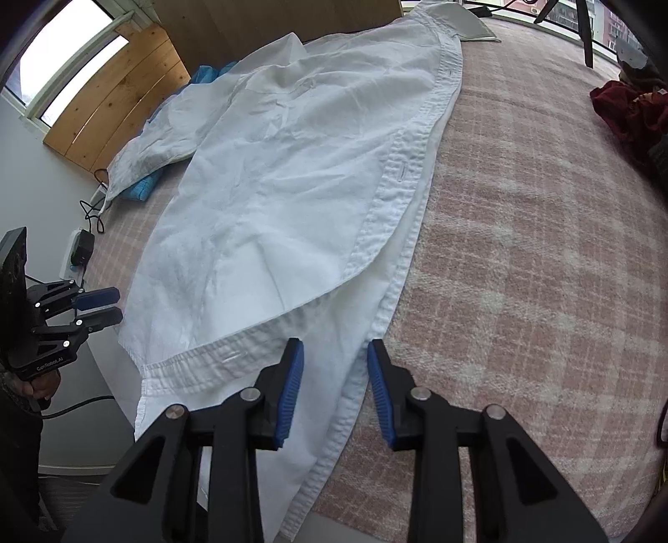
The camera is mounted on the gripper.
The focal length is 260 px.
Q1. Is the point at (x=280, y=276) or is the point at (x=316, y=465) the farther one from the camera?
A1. the point at (x=280, y=276)

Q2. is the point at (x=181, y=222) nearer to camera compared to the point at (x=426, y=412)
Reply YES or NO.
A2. NO

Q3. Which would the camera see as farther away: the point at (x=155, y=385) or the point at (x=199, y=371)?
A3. the point at (x=155, y=385)

